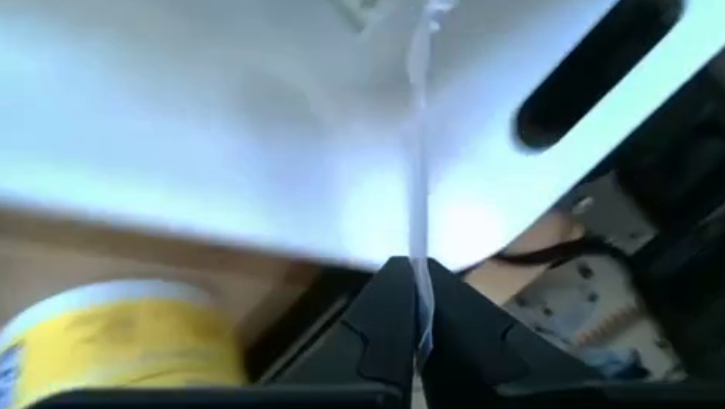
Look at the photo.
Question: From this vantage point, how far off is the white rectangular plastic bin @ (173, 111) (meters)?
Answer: 0.175 m

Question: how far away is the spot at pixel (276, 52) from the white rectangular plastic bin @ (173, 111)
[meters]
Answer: 0.041 m

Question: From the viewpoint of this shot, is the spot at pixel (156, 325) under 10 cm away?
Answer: no

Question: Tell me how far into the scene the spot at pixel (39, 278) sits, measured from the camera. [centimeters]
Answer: 21.4 cm

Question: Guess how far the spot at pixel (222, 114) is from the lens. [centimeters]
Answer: 18.2 cm

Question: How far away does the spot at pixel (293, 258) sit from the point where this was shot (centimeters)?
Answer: 26.9 cm

